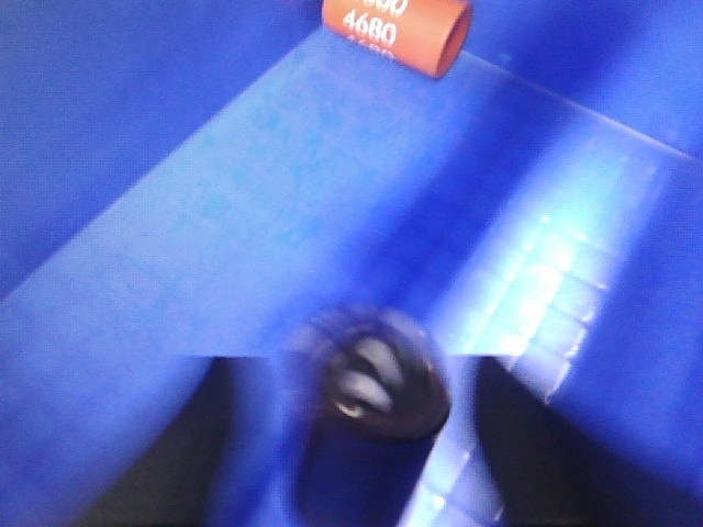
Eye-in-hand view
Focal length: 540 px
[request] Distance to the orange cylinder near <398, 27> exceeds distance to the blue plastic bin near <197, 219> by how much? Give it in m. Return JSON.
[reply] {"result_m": 0.062}
